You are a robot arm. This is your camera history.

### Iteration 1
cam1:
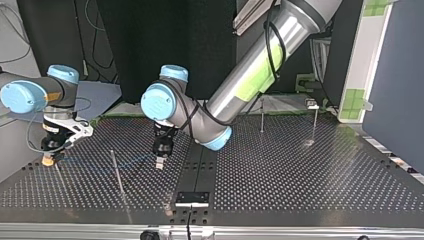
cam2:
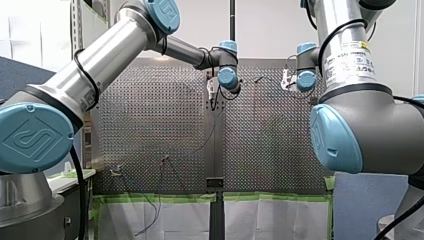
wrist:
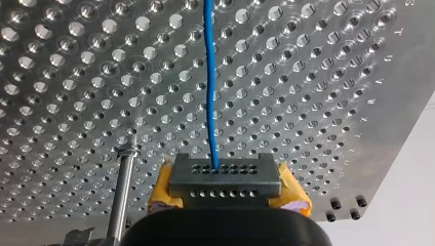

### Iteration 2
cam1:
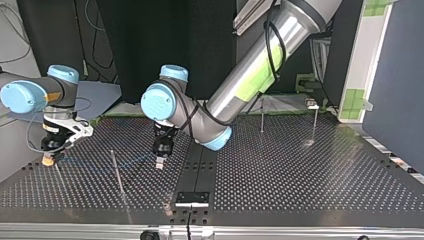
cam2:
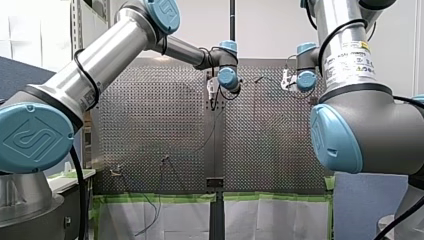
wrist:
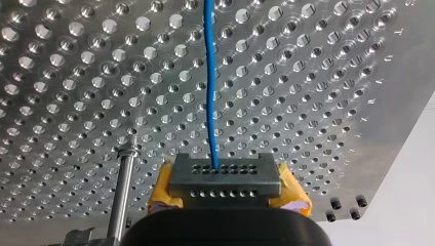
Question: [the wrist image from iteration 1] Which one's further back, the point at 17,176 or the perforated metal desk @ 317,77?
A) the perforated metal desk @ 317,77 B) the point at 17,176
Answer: B) the point at 17,176

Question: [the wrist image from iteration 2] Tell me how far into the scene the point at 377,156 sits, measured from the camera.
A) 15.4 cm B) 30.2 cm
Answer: B) 30.2 cm

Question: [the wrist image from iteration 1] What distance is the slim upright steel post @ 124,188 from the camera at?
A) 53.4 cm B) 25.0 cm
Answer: B) 25.0 cm

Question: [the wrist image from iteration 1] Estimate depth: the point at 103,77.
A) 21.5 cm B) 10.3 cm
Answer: A) 21.5 cm

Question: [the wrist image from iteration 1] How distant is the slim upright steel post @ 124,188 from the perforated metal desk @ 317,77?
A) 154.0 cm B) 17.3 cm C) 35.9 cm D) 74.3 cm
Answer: B) 17.3 cm

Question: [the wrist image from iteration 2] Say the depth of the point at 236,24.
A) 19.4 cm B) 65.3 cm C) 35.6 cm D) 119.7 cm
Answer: A) 19.4 cm

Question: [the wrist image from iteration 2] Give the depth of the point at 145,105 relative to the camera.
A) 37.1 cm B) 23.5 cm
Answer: B) 23.5 cm

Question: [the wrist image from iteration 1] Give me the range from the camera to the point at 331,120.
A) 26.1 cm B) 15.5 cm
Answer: A) 26.1 cm

